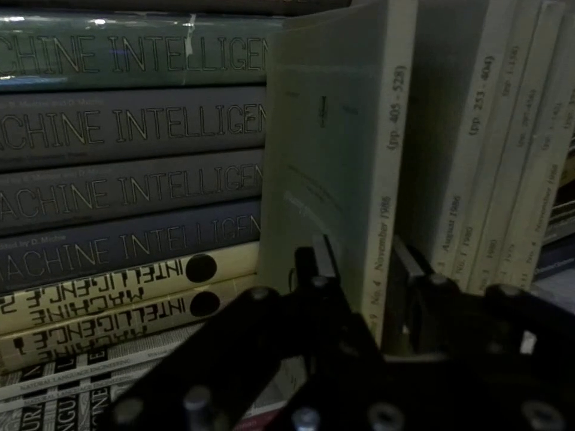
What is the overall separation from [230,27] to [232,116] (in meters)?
0.05

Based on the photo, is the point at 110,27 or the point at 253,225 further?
the point at 253,225

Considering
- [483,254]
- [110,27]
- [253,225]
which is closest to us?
[483,254]

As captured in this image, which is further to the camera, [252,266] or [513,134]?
[252,266]

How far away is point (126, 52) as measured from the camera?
0.766 ft

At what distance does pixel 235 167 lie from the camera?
0.29 meters

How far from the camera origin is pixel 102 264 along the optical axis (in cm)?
27.6

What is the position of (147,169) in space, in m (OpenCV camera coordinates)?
(-0.092, -0.030, 0.265)

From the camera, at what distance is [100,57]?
0.752 ft

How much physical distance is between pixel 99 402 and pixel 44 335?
6.0 cm

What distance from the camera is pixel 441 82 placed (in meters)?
0.15

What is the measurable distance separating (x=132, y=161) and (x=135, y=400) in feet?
0.66

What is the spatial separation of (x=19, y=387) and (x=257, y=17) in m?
0.29

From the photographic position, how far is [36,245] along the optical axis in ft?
0.84

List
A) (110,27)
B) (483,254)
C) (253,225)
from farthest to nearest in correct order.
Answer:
(253,225) > (110,27) > (483,254)

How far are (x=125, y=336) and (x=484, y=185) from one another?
26.2 centimetres

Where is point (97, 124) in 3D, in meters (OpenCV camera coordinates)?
(-0.113, -0.054, 0.241)

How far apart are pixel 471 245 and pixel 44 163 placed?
0.761 feet

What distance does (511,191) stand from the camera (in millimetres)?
158

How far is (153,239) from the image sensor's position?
11.20 inches

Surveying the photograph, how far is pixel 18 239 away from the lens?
0.819 ft

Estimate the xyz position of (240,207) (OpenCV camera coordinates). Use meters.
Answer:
(-0.035, -0.006, 0.304)

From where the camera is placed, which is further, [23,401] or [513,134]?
[23,401]
